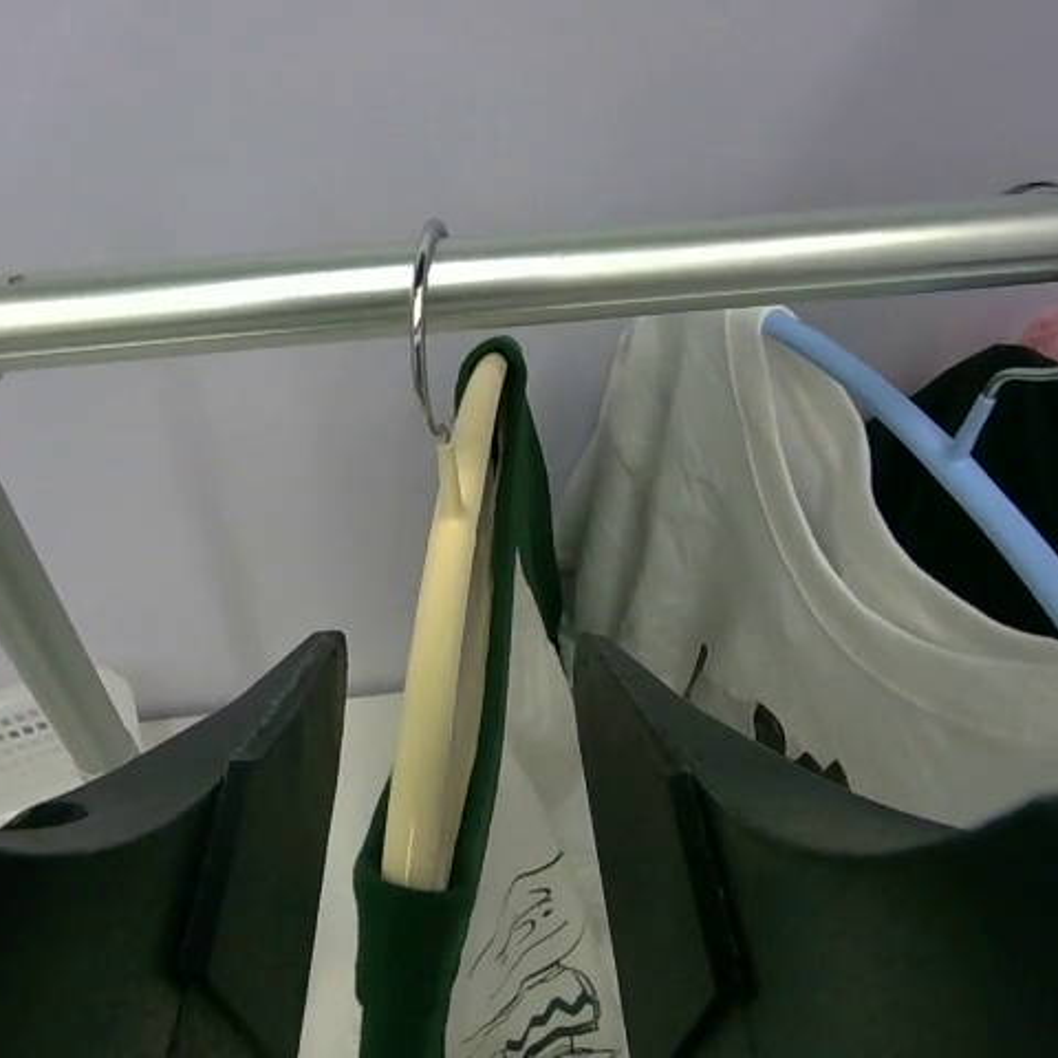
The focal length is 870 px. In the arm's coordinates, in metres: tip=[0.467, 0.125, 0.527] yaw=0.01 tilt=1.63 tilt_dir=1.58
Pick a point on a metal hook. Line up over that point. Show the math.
Metal hook: at (422, 287)
Where the gripper would land: (485, 846)
Error right in the picture ≈ -0.005 m
Error up in the picture ≈ 0.072 m
Picture right, in the arm's axes = (cos(yaw), sin(yaw)) = (cos(0.01), sin(0.01)) = (1.000, 0.010)
Picture up, in the arm's axes = (-sin(yaw), cos(yaw)) = (-0.010, 1.000)
Move = error right * picture right + error up * picture up = -0.005 * (1.000, 0.010) + 0.072 * (-0.010, 1.000) = (-0.006, 0.072) m
Goal = tip + move = (0.467, 0.125) + (-0.006, 0.072) = (0.461, 0.197) m
Distance to move = sqrt((-0.006)^2 + 0.072^2) = 0.072 m
Lined up before moving (within 0.02 m)? 0.072 >= 0.02, so no
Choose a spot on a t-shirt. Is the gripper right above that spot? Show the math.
T-shirt: at (726, 545)
Where the gripper would land: (485, 846)
Error right in the picture ≈ 0.107 m
Error up in the picture ≈ 0.181 m
Picture right, in the arm's axes = (cos(yaw), sin(yaw)) = (cos(0.01), sin(0.01)) = (1.000, 0.010)
Picture up, in the arm's axes = (-sin(yaw), cos(yaw)) = (-0.010, 1.000)
Move = error right * picture right + error up * picture up = 0.107 * (1.000, 0.010) + 0.181 * (-0.010, 1.000) = (0.105, 0.182) m
Goal = tip + move = (0.467, 0.125) + (0.105, 0.182) = (0.572, 0.307) m
Distance to move = sqrt(0.105^2 + 0.182^2) = 0.210 m
Lined up (within 0.02 m)? 0.210 >= 0.02, so no
